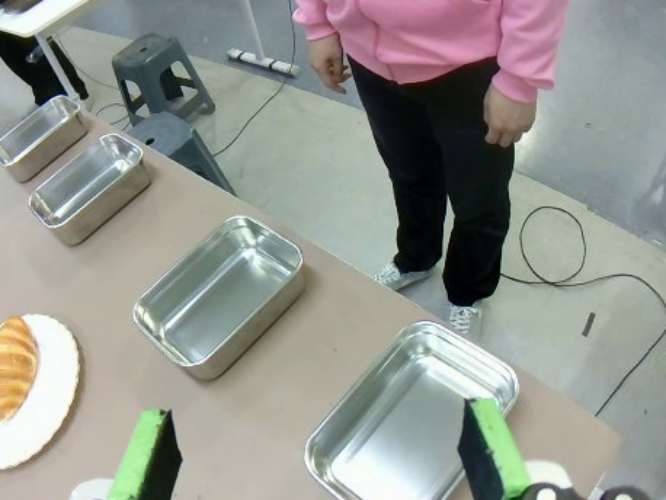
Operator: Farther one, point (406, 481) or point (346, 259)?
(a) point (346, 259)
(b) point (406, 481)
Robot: a
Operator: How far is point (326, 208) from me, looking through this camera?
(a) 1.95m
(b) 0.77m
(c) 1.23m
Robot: a
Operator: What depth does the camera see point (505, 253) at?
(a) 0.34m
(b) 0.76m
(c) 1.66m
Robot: c
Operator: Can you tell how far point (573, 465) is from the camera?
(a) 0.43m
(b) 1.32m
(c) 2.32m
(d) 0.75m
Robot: a
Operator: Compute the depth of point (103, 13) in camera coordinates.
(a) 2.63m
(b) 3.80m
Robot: b
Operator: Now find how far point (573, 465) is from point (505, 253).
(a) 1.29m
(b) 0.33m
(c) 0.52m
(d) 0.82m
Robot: a
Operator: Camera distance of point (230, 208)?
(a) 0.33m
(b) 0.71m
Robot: b
